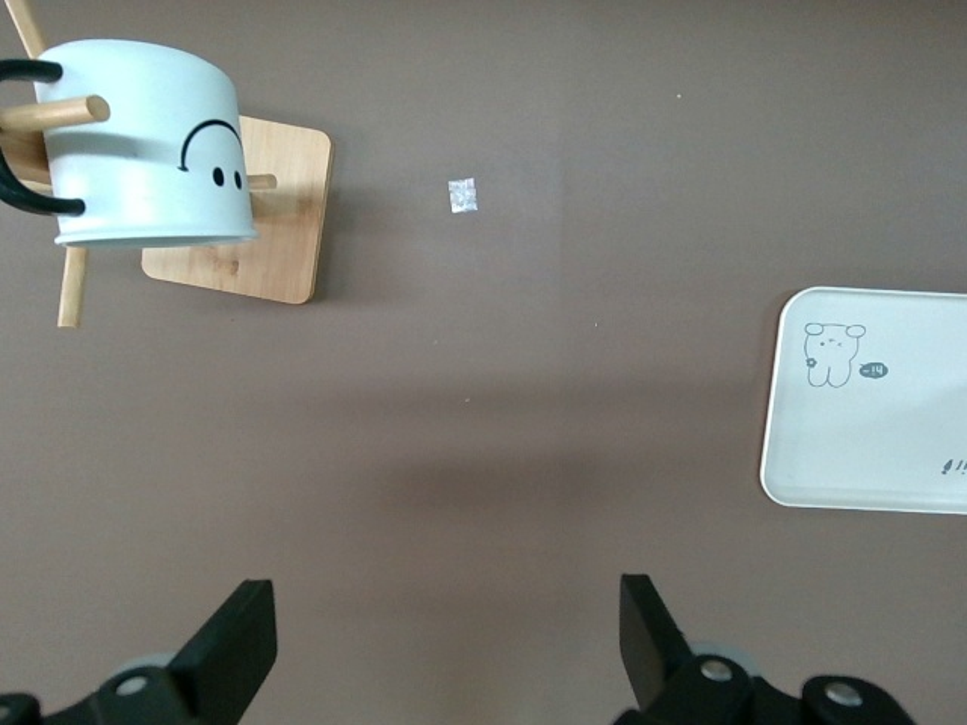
Input: A stop to keep the cup from being dragged toward the gripper should go on which side of the cup, left or right, in the camera's view?
Output: right
Input: If I nudge the cup horizontally to decrease its separation from the gripper, does it move left or right?
Output: right
